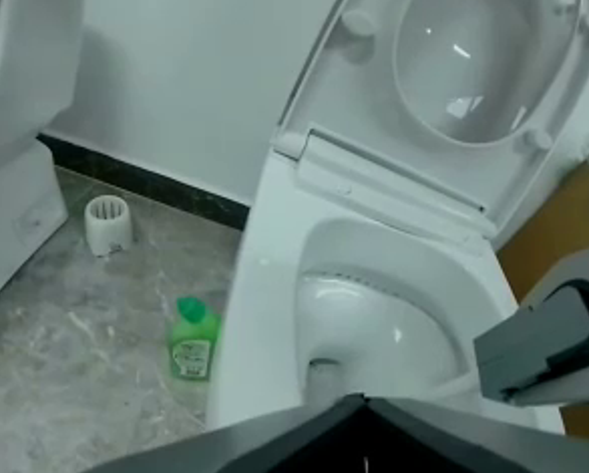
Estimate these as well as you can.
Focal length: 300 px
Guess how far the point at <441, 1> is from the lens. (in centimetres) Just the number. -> 31.4
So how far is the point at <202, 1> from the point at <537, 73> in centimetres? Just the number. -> 64.5
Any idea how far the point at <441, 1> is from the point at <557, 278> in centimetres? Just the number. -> 37.8
